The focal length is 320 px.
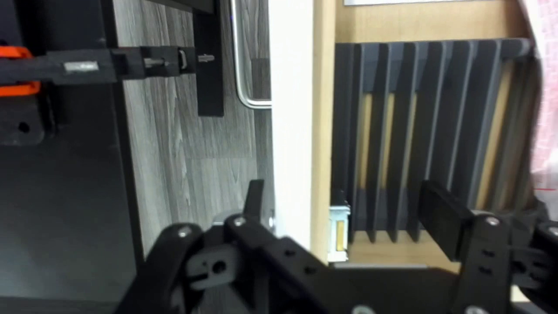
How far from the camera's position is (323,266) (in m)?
0.087

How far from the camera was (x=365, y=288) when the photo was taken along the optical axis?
0.086 m

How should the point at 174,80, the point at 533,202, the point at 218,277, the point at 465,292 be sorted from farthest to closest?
the point at 174,80 > the point at 533,202 > the point at 218,277 > the point at 465,292

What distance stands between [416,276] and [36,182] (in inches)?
9.93

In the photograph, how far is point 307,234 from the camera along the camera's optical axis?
161 millimetres

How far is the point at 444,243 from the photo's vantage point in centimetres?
13.6

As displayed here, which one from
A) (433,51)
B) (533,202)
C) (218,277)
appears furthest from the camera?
(533,202)

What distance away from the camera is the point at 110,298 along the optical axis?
0.255m

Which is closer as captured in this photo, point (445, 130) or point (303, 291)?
point (303, 291)

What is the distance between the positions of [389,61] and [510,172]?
0.138 metres

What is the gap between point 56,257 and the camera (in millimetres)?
245

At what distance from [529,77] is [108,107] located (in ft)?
0.951

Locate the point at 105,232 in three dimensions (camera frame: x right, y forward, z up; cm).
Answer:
(-13.1, 23.9, -5.6)

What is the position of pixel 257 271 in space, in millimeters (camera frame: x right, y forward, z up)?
(-7, 97, -34)

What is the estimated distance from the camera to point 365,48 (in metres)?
0.215

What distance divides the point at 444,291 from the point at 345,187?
0.159 meters

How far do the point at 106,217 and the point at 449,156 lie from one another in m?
0.261

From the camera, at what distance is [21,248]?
243mm

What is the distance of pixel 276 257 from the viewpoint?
0.296ft

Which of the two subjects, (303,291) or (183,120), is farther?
(183,120)

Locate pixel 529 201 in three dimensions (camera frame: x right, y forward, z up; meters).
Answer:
(0.199, 0.257, -0.035)

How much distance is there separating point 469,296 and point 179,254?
7.8 centimetres

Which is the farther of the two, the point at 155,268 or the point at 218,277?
the point at 218,277
